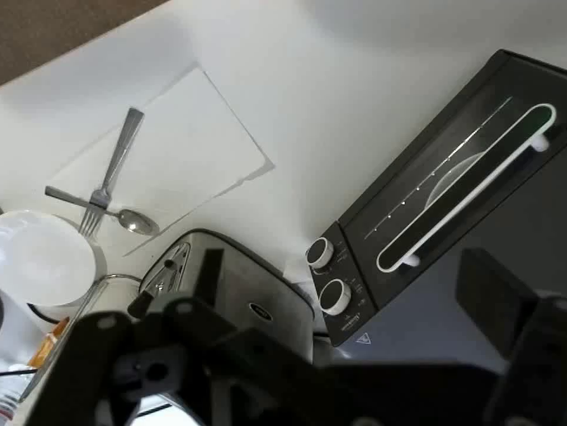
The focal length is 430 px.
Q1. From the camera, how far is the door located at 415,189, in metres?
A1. Roughly 0.547 metres.

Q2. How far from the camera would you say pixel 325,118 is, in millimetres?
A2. Pixel 325,118 sits about 578 millimetres away.

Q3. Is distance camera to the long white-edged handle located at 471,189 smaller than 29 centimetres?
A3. no

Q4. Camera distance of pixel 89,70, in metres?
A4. 0.544 metres, roughly.

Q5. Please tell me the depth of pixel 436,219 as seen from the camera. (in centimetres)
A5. Approximately 42.5 centimetres.

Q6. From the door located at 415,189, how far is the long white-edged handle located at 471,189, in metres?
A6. 0.141 metres or so.

